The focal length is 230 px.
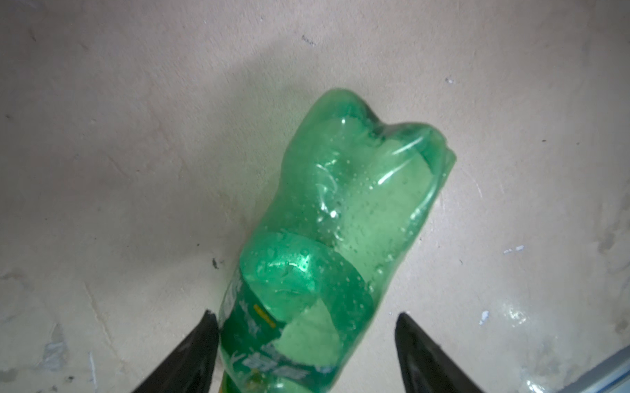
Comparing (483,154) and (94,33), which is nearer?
(94,33)

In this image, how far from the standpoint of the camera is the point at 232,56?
108mm

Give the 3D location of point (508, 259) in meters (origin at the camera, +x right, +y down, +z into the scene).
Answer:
(0.132, 0.040, 0.165)

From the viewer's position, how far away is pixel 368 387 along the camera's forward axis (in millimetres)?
166

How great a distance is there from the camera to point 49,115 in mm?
99

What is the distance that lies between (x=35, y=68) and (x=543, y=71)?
0.26 metres

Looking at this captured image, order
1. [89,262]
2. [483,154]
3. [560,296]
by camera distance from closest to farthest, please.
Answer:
1. [89,262]
2. [483,154]
3. [560,296]

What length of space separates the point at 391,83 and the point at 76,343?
216 mm

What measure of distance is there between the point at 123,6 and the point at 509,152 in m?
0.21

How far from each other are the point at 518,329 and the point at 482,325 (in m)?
0.03

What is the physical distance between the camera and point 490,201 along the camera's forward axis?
152 mm

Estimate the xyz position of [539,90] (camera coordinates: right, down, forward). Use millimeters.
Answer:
(133, -59, 142)

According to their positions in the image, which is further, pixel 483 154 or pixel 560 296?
pixel 560 296

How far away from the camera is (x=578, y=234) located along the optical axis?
172 mm

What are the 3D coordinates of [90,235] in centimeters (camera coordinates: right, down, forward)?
(-11.3, 1.8, 11.3)

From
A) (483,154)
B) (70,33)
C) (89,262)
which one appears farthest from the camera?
(483,154)

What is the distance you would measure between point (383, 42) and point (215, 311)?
165 mm

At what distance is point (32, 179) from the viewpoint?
10.3cm

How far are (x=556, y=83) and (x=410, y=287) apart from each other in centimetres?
14.5

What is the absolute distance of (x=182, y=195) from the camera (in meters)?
0.12

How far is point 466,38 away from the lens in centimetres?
12.7

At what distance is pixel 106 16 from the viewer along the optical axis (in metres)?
0.10

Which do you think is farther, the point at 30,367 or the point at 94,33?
the point at 30,367
